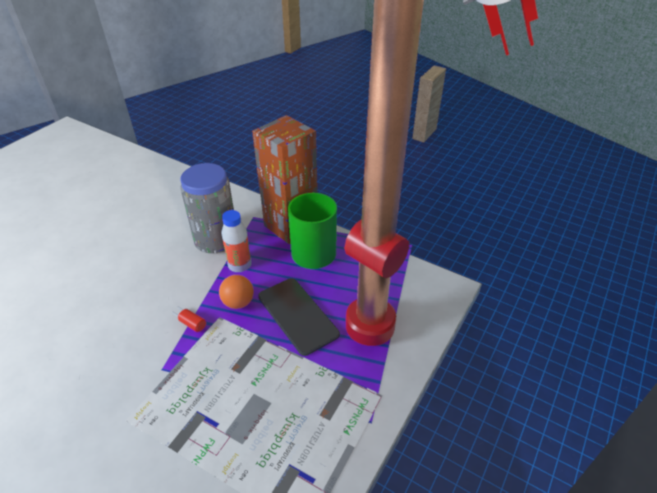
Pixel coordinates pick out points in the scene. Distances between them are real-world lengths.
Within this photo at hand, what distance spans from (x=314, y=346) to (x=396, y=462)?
859mm

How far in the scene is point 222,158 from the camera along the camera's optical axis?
8.652 ft

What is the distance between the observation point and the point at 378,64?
0.50 m

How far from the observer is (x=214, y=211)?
2.864ft

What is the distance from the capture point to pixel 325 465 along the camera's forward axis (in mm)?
653

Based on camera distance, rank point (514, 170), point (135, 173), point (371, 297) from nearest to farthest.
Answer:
point (371, 297), point (135, 173), point (514, 170)

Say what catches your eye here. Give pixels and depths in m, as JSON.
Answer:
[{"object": "bottle", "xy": [236, 241], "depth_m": 0.859}, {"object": "ball", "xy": [236, 292], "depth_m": 0.808}, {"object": "charger", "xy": [190, 320], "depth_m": 0.802}]

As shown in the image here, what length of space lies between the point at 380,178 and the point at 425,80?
2116 millimetres

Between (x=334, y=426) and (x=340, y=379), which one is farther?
(x=340, y=379)

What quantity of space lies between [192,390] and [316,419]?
0.19m

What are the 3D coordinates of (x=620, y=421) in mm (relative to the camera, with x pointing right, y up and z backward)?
(905, -543, -1551)

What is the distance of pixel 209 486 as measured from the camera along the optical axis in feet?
2.08

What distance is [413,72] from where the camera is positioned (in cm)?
51.3

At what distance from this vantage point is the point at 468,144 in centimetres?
273.0

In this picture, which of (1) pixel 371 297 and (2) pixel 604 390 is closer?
(1) pixel 371 297

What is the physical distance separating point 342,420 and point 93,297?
0.48m

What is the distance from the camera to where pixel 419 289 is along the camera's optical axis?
87.7cm

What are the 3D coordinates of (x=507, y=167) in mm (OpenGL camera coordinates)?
(920, 406, -2567)
